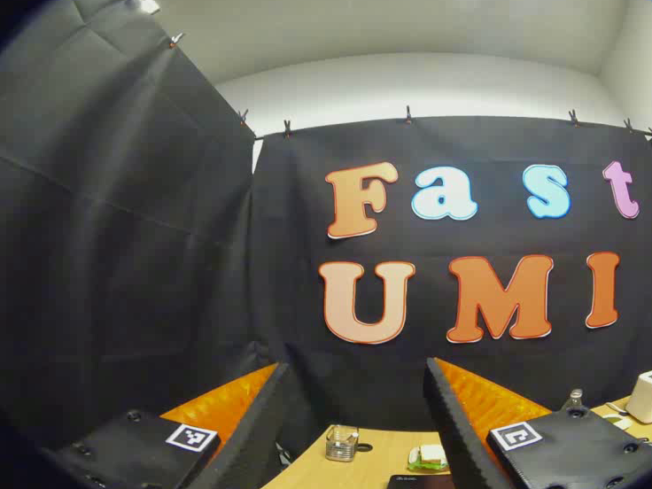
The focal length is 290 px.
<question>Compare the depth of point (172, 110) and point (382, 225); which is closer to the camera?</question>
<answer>point (172, 110)</answer>
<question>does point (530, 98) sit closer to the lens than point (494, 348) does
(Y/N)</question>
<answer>N</answer>
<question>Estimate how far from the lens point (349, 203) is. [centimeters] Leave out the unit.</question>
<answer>96.9</answer>
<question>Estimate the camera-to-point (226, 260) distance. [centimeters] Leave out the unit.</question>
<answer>90.7</answer>
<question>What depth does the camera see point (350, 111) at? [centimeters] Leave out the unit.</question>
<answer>183.1</answer>
